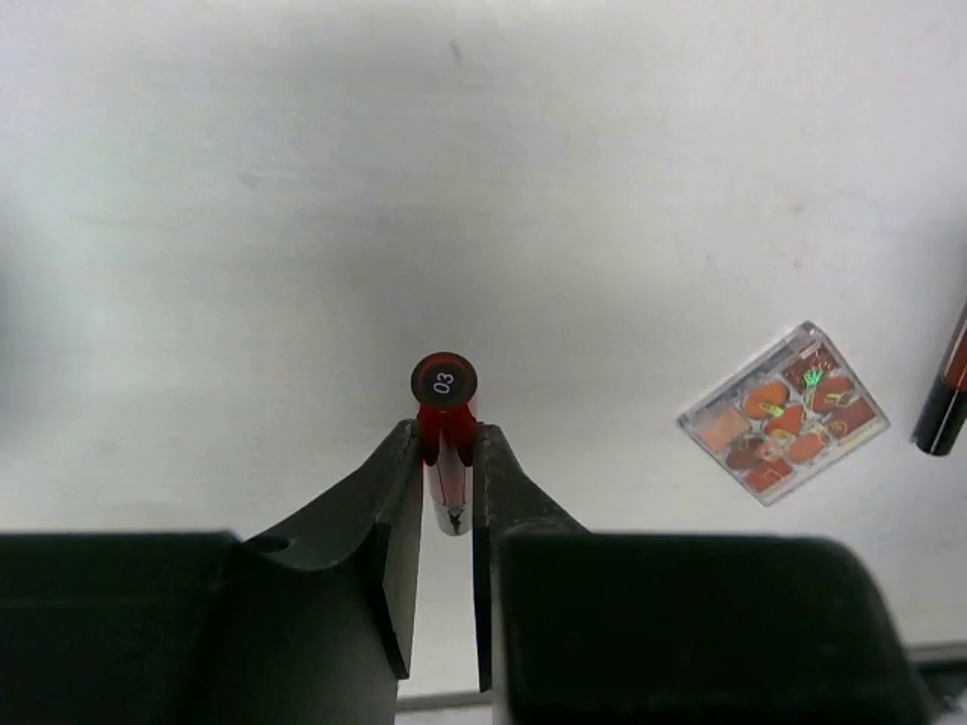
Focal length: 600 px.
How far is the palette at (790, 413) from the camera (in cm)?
24.4
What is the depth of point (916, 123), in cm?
18.9
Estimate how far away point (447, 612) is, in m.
0.307
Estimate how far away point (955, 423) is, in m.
0.259
